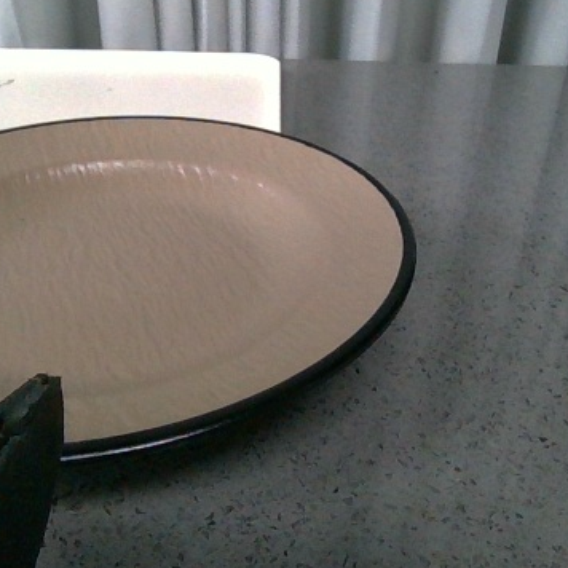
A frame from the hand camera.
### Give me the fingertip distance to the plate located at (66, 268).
That's about 18.3 centimeters.

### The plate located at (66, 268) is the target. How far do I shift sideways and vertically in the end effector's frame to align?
The gripper should go 8.7 centimeters left and 6.7 centimeters down.

